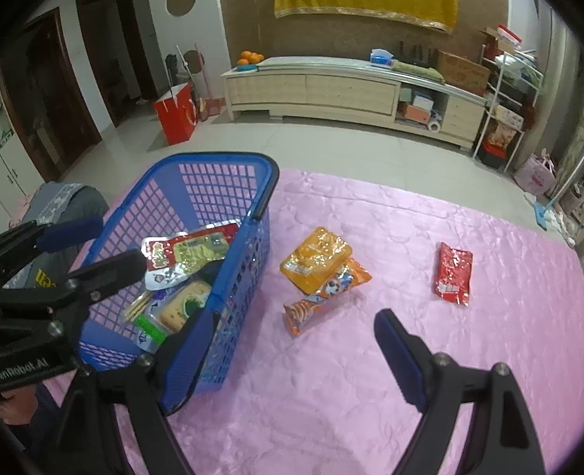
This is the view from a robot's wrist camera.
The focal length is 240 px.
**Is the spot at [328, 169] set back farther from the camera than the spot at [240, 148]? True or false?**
False.

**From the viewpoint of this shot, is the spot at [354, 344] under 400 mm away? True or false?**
True.

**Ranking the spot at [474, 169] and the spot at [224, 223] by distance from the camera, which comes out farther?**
spot at [474, 169]

